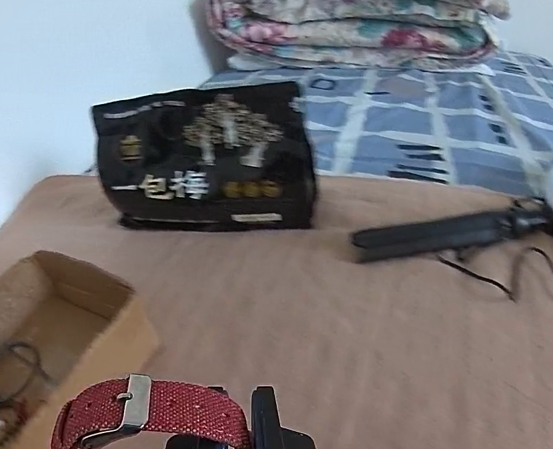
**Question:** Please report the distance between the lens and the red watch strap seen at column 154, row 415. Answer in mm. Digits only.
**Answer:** 77

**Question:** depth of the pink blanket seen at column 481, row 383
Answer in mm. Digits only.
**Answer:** 252

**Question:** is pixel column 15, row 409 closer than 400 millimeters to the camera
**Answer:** yes

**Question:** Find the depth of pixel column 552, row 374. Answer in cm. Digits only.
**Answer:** 24.4

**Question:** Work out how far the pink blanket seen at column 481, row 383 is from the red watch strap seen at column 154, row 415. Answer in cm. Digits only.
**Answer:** 25.7

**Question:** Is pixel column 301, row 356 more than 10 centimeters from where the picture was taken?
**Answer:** yes

